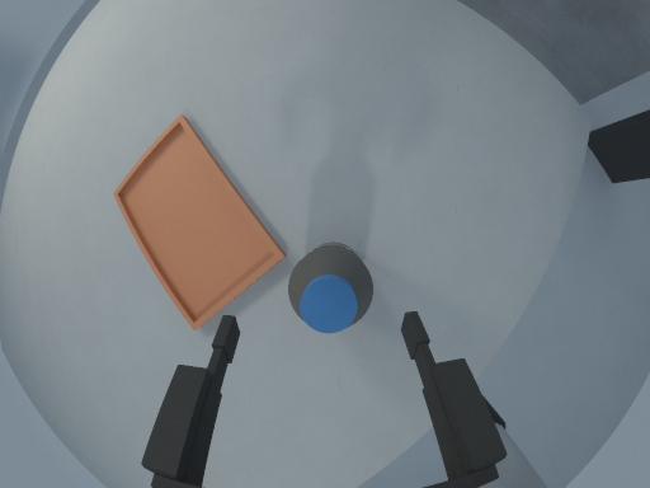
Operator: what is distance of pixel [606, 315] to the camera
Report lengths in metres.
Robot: 1.023 metres.
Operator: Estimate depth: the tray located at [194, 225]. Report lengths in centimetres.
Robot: 25.0 centimetres.
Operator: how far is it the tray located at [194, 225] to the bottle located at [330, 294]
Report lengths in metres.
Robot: 0.192 metres.
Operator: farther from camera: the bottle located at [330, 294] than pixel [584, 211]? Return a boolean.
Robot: False
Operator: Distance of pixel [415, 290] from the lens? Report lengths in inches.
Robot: 9.6 inches.
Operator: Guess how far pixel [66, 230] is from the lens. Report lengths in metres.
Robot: 0.268 metres.
